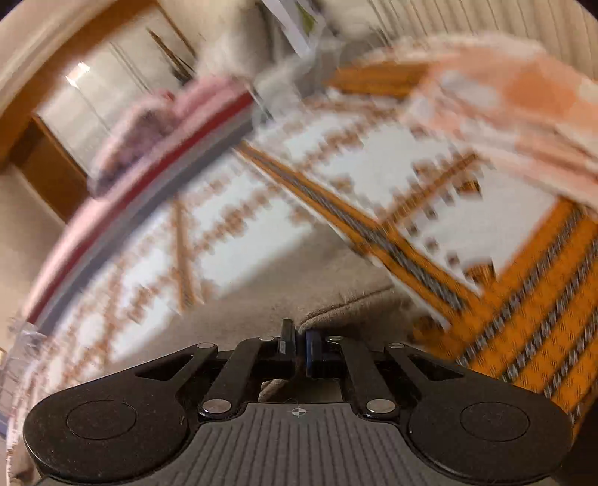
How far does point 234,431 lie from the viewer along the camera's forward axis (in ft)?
0.16

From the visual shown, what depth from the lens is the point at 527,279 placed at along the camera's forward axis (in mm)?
153

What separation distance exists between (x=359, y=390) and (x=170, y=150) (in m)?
1.25

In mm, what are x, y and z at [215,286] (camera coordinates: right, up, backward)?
(-99, -33, -317)

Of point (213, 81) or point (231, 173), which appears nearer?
point (231, 173)

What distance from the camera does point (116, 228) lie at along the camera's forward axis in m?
1.05

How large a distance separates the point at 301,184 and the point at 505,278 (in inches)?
11.04

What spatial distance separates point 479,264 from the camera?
183 mm

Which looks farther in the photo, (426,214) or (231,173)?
(231,173)

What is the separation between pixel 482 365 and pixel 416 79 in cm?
44.2

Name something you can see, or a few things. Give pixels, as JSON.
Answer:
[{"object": "pants", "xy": [348, 303]}]

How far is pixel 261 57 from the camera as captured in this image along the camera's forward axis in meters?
1.01

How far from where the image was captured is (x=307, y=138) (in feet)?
1.52

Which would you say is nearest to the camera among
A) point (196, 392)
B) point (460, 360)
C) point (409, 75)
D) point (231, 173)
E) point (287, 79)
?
point (196, 392)

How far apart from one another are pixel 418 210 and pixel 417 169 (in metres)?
0.07

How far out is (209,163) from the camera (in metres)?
1.10

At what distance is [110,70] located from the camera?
7.753 feet

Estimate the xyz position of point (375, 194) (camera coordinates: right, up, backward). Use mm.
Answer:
(82, 69, -288)
